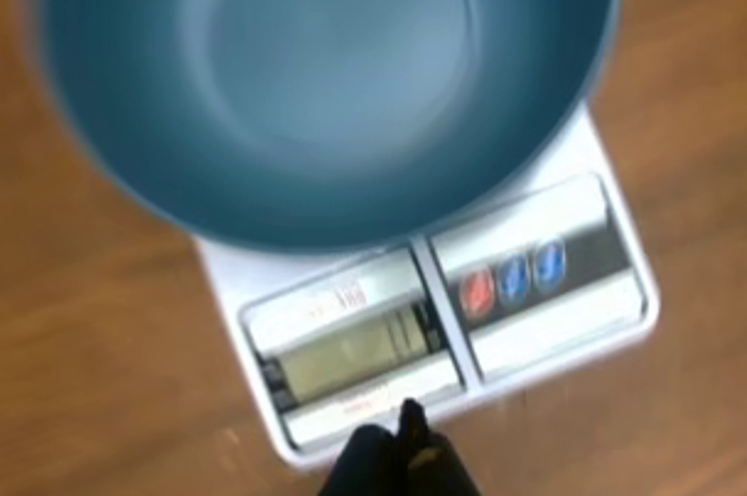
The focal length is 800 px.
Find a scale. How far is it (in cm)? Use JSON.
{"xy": [448, 317], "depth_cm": 29.1}
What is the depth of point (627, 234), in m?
0.29
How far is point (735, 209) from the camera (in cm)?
31.3
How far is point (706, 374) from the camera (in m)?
0.30
